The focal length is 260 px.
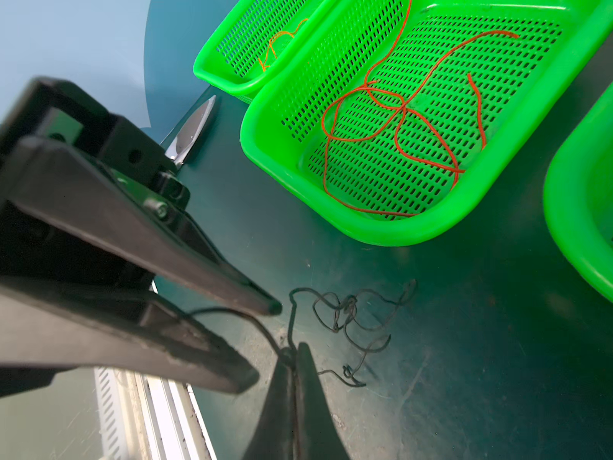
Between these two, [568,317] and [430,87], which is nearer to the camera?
[568,317]

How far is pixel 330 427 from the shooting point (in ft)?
0.211

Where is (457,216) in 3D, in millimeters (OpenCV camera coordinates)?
(99, -9, 178)

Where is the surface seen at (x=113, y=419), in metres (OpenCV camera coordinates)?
(-0.265, 0.241, 0.347)

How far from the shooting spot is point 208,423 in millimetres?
293

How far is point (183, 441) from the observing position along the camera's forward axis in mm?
298

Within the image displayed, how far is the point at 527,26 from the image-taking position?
1.000 feet

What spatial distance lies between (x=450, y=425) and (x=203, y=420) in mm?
251

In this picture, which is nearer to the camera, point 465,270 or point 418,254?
point 465,270

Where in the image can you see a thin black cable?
(353,318)

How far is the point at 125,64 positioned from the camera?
532 millimetres

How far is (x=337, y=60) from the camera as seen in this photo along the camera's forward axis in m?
0.362

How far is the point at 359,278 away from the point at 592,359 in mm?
169

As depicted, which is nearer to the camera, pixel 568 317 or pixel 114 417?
pixel 568 317

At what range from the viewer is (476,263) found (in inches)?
9.76

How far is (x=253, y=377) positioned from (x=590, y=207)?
19.2cm

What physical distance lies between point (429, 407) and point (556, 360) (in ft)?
0.313

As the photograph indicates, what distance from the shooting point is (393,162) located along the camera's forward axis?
31.3cm
